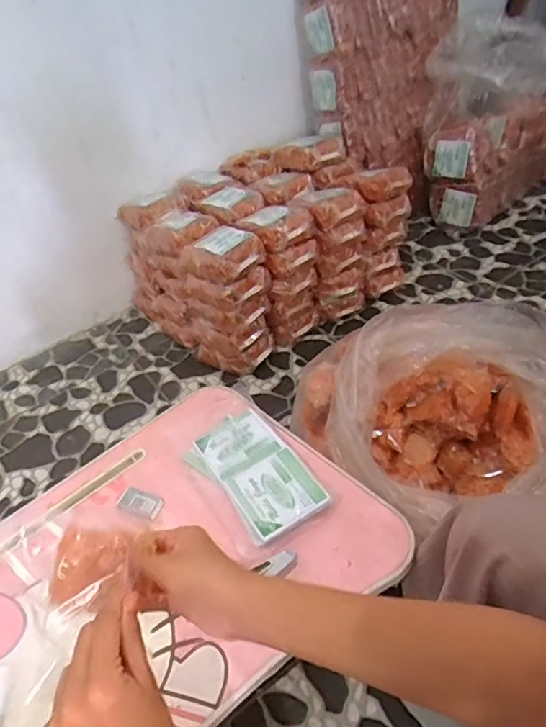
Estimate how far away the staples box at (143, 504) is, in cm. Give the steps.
Endpoints: (120, 497), (160, 510)
True span ≈ 5.2 cm
Apparent span = √((160 - 120)² + (510 - 497)²) = 42 px
Focal length ≈ 530 px
Distance from the camera = focal length × true span / apparent span = 530 × 5.2 / 42 = 65.6 cm
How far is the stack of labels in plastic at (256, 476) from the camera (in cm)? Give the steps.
Endpoints: (214, 425), (300, 525)
True span ≈ 16.7 cm
Apparent span = √((300 - 214)² + (525 - 425)²) = 132 px
Distance from the camera = focal length × true span / apparent span = 530 × 16.7 / 132 = 67.1 cm
